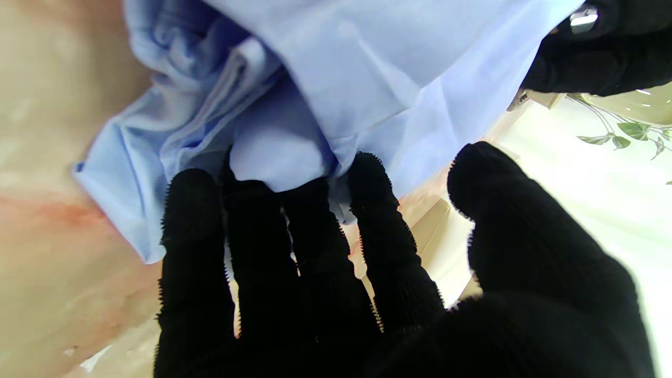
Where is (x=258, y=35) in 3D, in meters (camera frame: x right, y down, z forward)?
(-0.021, -0.040, 0.074)

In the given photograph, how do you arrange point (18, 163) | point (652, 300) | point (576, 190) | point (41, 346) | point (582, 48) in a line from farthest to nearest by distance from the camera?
point (576, 190) > point (652, 300) > point (582, 48) > point (41, 346) > point (18, 163)

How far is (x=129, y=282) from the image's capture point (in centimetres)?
13.3

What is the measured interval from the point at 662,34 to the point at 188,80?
9.91 inches

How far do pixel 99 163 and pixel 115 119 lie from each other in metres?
0.02

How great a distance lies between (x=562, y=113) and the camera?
0.86 metres

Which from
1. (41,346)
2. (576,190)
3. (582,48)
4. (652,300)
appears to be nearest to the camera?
(41,346)

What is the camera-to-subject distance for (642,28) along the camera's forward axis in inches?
6.32

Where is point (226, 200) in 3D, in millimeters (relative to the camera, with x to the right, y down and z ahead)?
(-41, 4, 104)

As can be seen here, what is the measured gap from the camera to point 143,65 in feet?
0.29

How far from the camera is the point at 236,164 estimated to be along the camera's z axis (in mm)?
100

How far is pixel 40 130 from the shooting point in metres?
0.08

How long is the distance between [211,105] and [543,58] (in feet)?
0.69

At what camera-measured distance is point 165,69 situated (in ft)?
0.28

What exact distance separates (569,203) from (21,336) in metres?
0.82

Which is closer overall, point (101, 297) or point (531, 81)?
point (101, 297)

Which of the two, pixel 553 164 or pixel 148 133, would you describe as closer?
pixel 148 133

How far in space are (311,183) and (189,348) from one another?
0.07 meters

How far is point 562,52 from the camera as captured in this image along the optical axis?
7.22 inches

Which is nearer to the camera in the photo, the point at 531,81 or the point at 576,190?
the point at 531,81

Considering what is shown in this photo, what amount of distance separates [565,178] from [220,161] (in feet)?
2.69

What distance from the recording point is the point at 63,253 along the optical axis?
0.337 feet

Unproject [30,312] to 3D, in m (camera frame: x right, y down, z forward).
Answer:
(-0.116, 0.047, 0.106)
